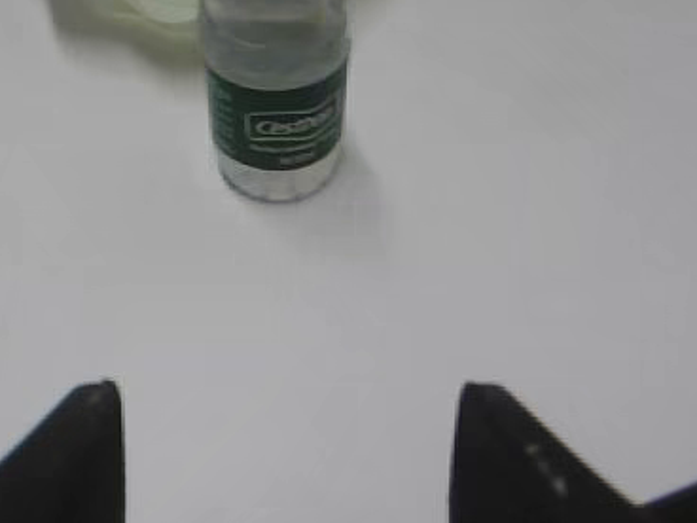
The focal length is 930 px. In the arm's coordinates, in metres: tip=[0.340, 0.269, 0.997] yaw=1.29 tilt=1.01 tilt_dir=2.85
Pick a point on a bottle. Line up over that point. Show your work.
Bottle: at (271, 18)
Where the gripper would land: below the image
Offset right in the image ≈ 0.000 m
Offset up in the image ≈ 0.219 m
Image right, in the arm's axes = (cos(yaw), sin(yaw)) = (cos(1.29), sin(1.29)) = (0.277, 0.961)
Image up, in the arm's axes = (-sin(yaw), cos(yaw)) = (-0.961, 0.277)
Move = offset right · image right + offset up · image up = 0.000 · (0.277, 0.961) + 0.219 · (-0.961, 0.277) = (-0.210, 0.061) m
Goal = tip + move = (0.340, 0.269) + (-0.210, 0.061) = (0.130, 0.330) m
Distance to move = √((-0.210)² + 0.061²) = 0.219 m
Lined up before moving (within 0.02 m)? 0.219 ≥ 0.02, so no
